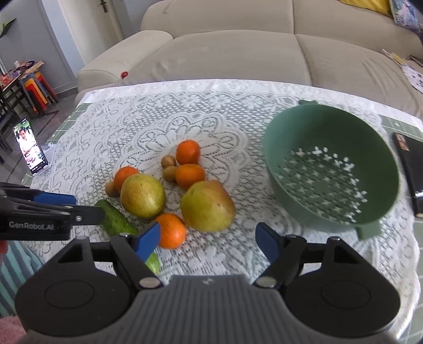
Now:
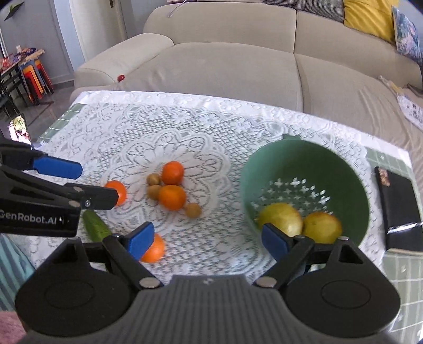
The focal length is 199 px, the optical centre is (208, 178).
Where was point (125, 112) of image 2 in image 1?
[132, 103]
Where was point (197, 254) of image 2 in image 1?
[222, 235]
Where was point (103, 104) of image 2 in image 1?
[109, 99]
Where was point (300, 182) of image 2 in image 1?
[322, 151]
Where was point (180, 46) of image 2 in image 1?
[180, 39]
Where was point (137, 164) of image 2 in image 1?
[149, 150]
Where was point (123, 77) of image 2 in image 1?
[126, 73]
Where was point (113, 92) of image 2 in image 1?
[118, 88]
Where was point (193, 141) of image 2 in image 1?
[206, 121]
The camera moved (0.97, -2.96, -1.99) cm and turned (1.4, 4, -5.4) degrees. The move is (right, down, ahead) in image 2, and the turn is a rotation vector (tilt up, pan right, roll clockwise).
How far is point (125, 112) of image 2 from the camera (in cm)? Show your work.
Match in image 1: (132, 103)
Lens distortion: too large to triangulate
Estimated depth ≈ 52.0 cm
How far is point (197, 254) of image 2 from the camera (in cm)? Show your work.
Match in image 1: (222, 235)
Lens distortion: too large to triangulate
Estimated depth ≈ 27.4 cm
